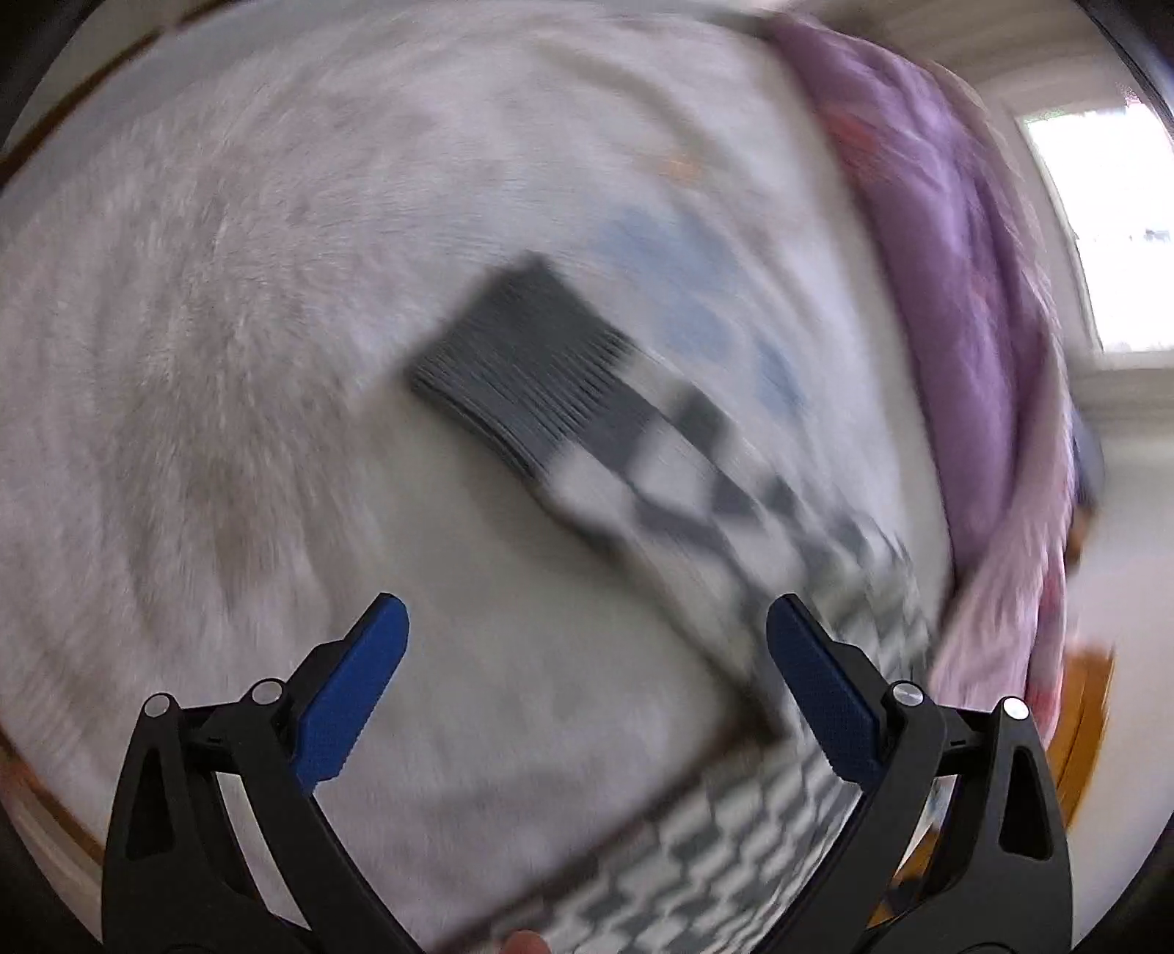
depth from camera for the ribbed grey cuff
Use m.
About 0.181 metres
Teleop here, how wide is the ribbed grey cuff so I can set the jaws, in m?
About 0.072 metres
